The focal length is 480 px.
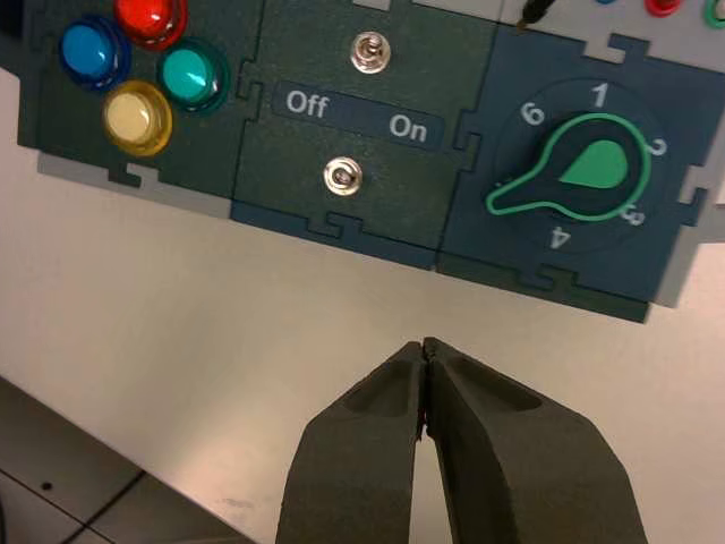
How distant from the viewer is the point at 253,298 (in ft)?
1.04

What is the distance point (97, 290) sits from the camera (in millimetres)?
339

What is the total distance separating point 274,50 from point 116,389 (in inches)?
10.51

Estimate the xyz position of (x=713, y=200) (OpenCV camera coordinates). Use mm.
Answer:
(150, -31, 195)

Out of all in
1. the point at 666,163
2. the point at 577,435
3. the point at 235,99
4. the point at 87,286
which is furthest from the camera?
the point at 87,286

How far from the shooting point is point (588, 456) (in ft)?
0.23

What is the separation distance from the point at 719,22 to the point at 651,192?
70 millimetres

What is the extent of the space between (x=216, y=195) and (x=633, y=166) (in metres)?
0.18

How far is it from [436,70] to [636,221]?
0.356 ft

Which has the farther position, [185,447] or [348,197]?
[185,447]

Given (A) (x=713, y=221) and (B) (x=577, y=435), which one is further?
(A) (x=713, y=221)

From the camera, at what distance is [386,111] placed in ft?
0.69

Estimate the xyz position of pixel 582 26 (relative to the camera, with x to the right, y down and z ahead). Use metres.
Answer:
(0.091, -0.101, 0.190)

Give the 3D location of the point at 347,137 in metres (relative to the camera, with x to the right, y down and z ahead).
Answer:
(-0.006, -0.060, 0.216)

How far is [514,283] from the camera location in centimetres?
21.6

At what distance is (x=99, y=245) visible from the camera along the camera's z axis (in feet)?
1.08

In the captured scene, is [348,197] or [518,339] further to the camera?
[518,339]

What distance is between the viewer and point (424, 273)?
0.29m

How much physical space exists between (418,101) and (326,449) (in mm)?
169

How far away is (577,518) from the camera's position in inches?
2.67

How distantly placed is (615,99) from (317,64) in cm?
12.8

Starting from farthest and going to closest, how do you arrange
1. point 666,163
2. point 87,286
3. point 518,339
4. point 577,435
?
1. point 87,286
2. point 518,339
3. point 666,163
4. point 577,435

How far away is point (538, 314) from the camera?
28.2 centimetres
